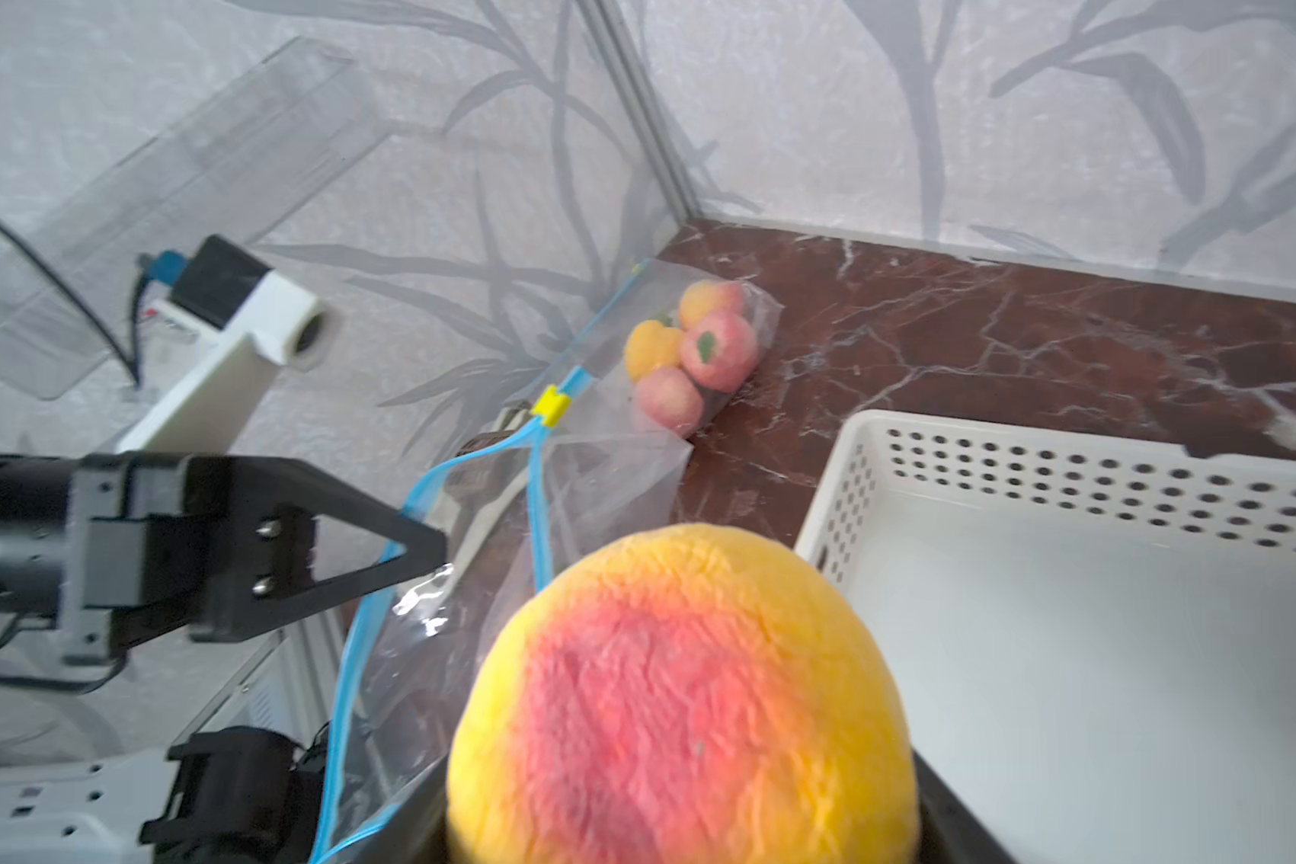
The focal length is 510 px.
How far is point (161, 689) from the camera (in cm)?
61.7
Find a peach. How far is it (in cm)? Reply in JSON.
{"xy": [717, 350], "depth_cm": 49.5}
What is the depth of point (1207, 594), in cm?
29.2
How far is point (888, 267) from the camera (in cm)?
54.9
